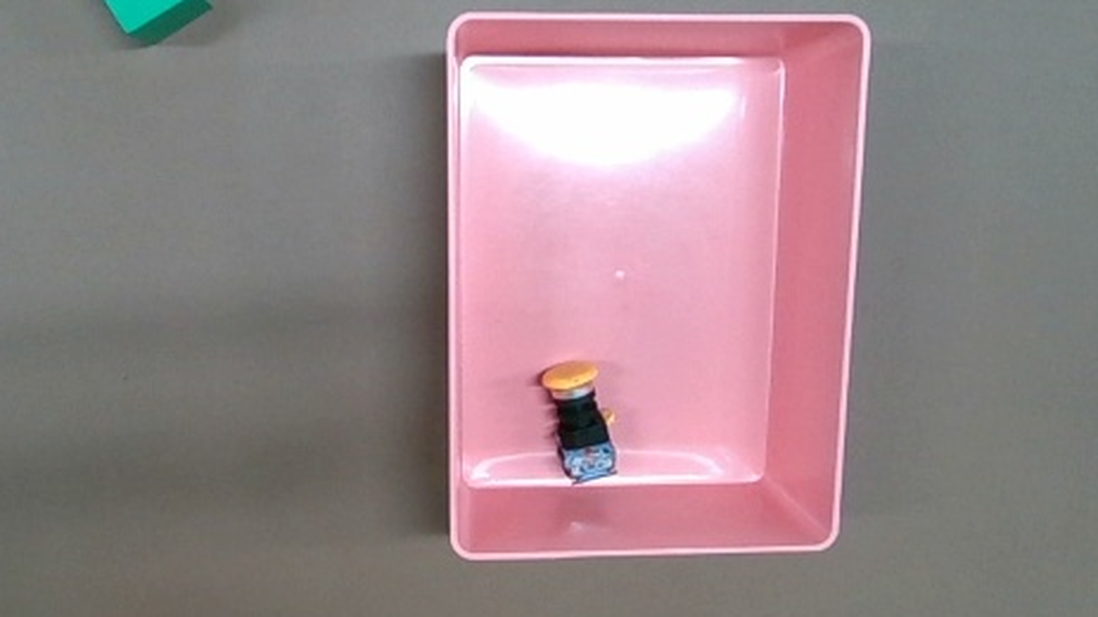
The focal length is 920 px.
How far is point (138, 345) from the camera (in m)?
0.63
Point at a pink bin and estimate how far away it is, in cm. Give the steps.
Position in the image: (658, 167)
Edge pixels: (659, 17), (659, 551)
Size in the image = 551 - 17 = 534 px
Physical size ≈ 32.5 cm
Distance = focal length * physical size / size in the image = 920 * 32.5 / 534 = 56.0 cm
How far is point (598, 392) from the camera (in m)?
0.65
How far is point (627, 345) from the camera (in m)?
0.64
